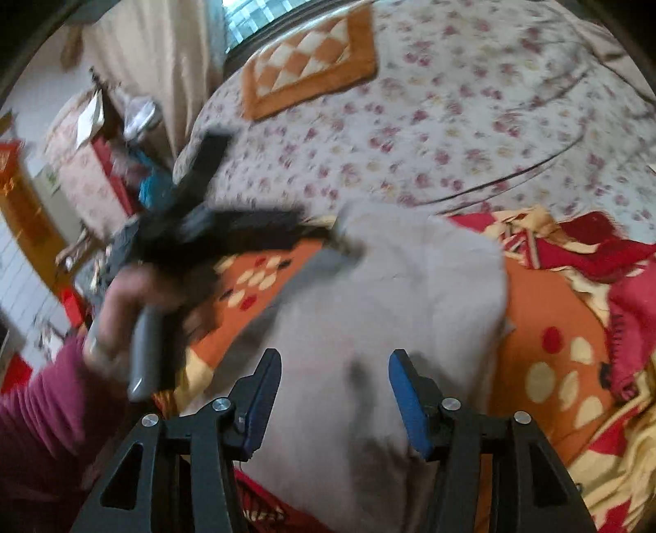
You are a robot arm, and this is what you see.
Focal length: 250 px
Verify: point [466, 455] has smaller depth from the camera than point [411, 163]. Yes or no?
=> Yes.
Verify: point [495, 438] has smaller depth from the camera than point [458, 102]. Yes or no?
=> Yes.
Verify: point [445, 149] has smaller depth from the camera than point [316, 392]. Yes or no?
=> No.
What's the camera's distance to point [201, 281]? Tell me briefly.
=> The estimated depth of point [201, 281] from the camera is 7 inches.
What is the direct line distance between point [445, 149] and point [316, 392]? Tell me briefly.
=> The 3D distance between point [445, 149] and point [316, 392] comes to 18 inches.
